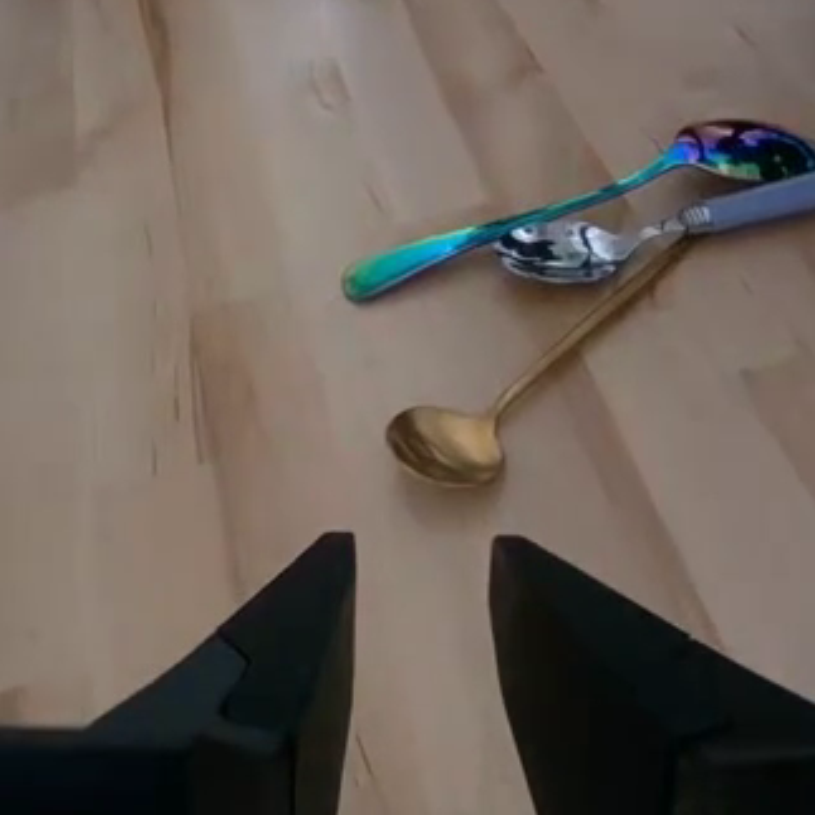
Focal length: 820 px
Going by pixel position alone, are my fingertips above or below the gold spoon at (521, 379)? Below.
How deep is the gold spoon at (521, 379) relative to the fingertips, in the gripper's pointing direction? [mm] 185 millimetres.
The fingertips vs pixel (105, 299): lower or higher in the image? Lower.
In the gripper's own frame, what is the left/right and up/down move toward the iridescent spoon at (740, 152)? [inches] Right by 5.5 inches; up by 2.1 inches.
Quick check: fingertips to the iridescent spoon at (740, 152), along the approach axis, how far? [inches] 9.6 inches.
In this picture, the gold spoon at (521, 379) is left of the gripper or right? Right.
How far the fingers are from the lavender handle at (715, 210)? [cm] 25.9 centimetres.
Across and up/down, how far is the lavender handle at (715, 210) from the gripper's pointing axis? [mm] Right by 124 millimetres; up by 32 millimetres.
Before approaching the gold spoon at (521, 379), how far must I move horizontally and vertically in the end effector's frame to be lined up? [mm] Right by 46 millimetres; down by 24 millimetres.
